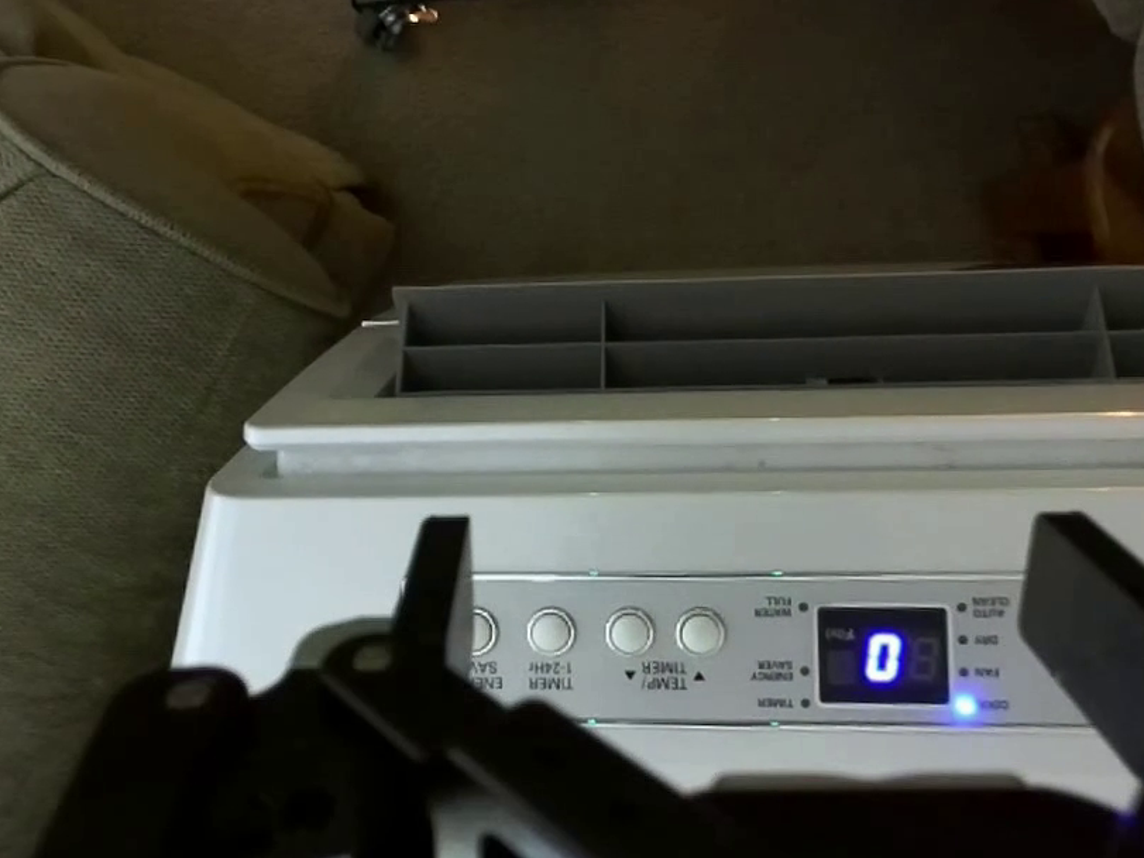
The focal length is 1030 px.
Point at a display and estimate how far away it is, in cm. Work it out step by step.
Position in the image: (883, 644)
Edge pixels: (818, 656), (947, 656)
Span in pixels = 947 - 818 = 129 px
True span ≈ 3.9 cm
Depth = focal length × true span / span in pixels = 1030 × 3.9 / 129 = 31.1 cm
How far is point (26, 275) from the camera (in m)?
0.470
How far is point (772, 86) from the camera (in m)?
1.090
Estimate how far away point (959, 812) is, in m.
0.092
